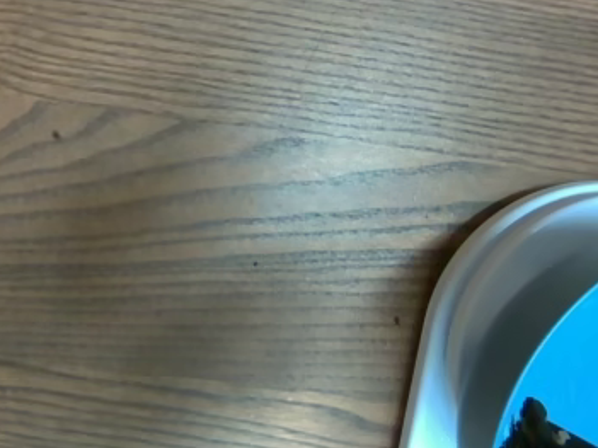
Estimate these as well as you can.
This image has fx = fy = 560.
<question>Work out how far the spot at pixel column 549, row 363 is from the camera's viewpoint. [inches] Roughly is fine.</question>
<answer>9 in</answer>
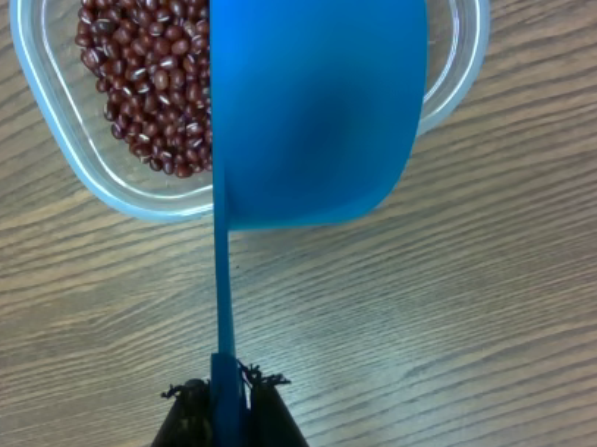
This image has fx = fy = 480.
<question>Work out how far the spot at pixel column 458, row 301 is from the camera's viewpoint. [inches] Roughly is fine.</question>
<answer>11 in</answer>
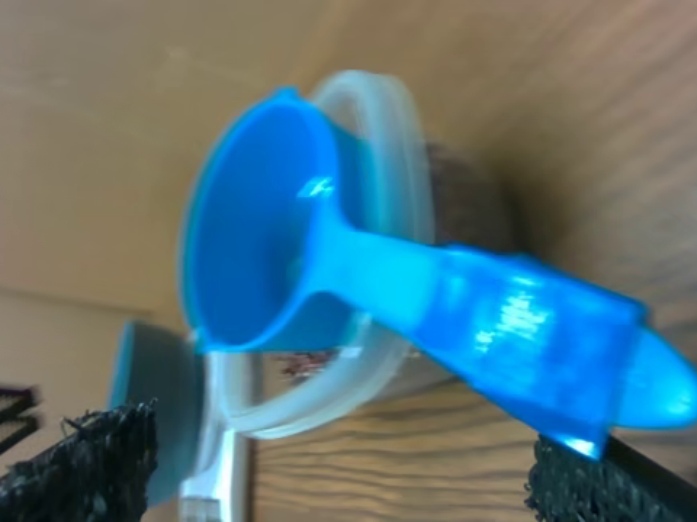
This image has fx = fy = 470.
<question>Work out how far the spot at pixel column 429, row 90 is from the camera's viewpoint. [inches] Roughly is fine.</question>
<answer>10 in</answer>
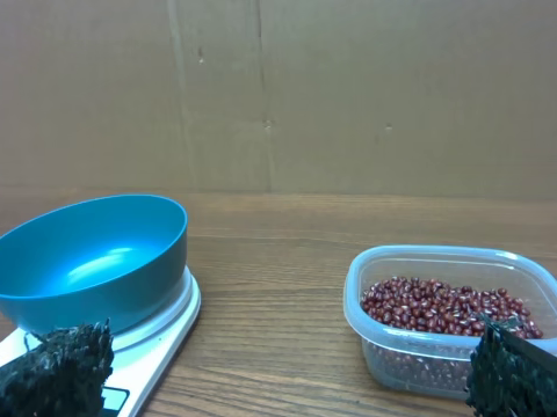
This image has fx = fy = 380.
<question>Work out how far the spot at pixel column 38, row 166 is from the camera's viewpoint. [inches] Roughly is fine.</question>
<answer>30 in</answer>
